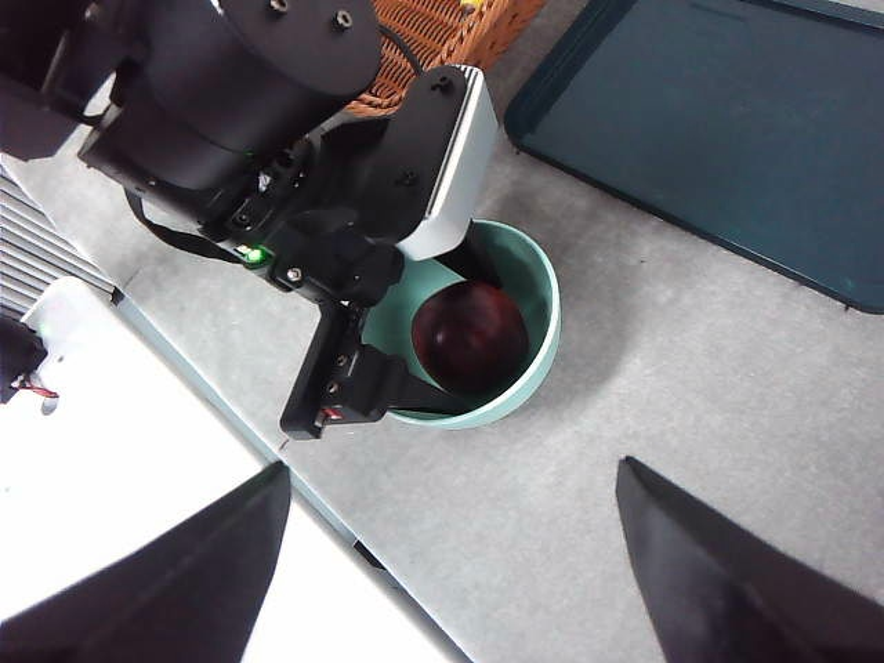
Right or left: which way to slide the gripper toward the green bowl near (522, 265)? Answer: Right
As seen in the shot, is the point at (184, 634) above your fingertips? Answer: No
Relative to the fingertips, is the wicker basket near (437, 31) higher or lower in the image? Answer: Higher
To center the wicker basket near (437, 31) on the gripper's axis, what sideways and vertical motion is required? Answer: Left by 1.2 cm, up by 11.1 cm
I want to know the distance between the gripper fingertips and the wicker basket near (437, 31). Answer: 43.2 cm
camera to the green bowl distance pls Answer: 33.4 cm
